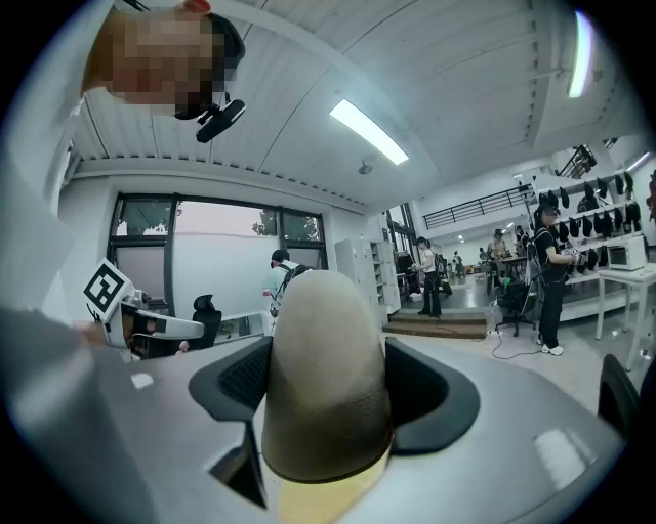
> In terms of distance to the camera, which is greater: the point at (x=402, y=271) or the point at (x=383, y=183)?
the point at (x=402, y=271)
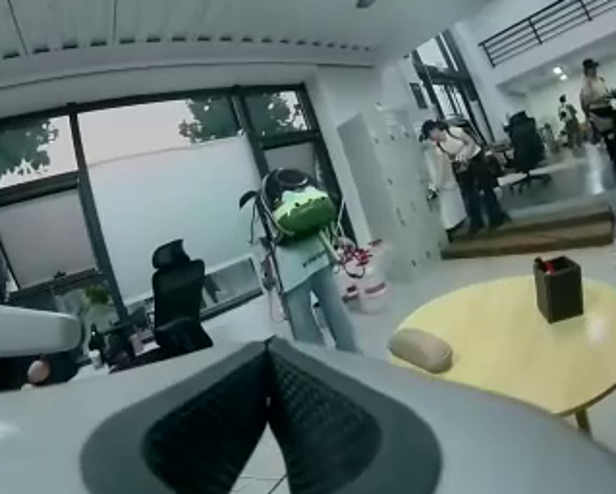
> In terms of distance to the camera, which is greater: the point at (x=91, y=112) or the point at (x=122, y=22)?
the point at (x=91, y=112)
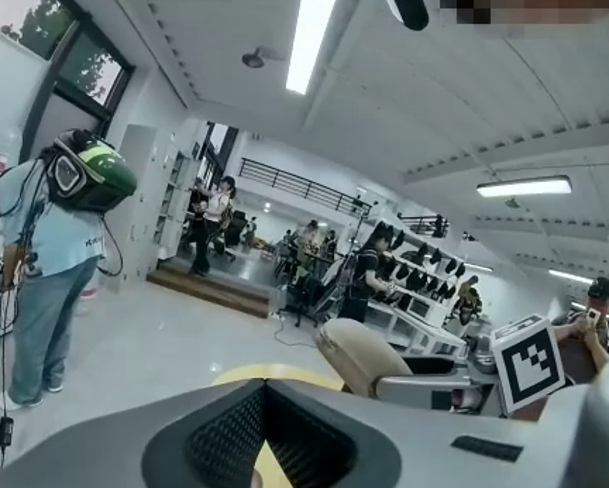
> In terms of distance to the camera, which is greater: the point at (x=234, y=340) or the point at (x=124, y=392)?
the point at (x=234, y=340)
